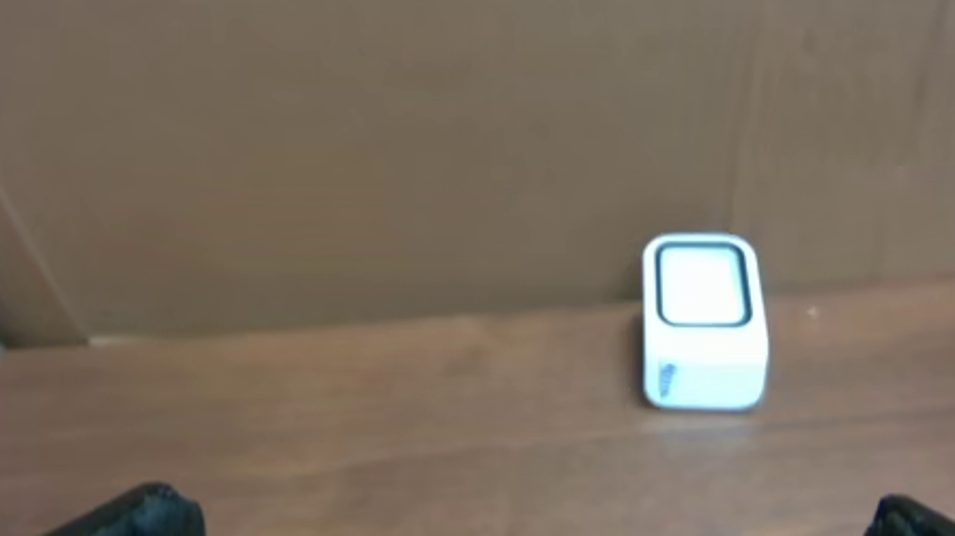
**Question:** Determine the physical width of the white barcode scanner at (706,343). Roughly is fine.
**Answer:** The physical width of the white barcode scanner at (706,343) comes out to 9 centimetres.

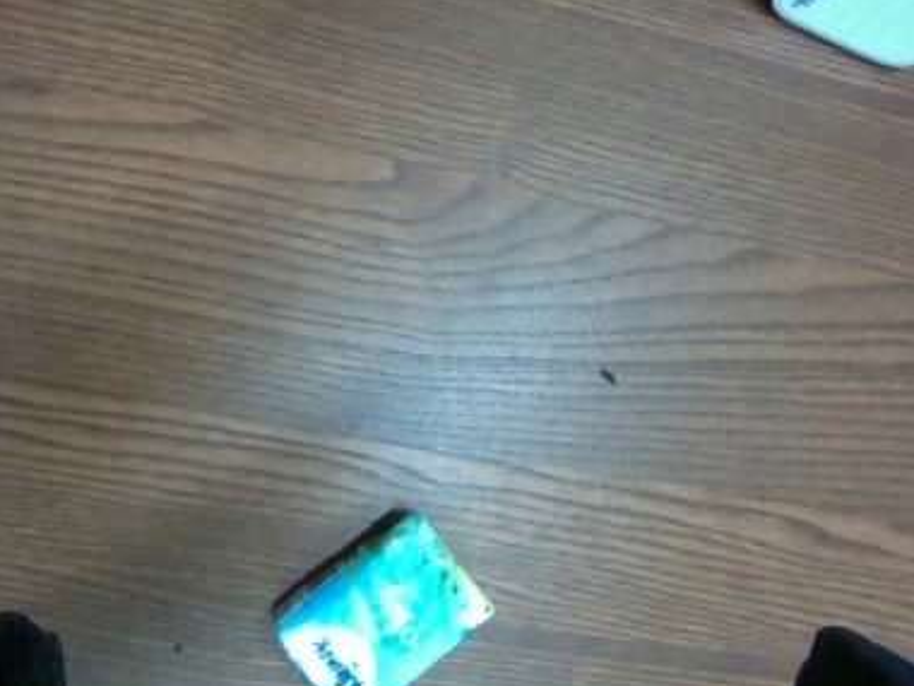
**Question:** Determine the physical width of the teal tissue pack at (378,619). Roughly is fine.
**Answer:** The physical width of the teal tissue pack at (378,619) comes out to 7 centimetres.

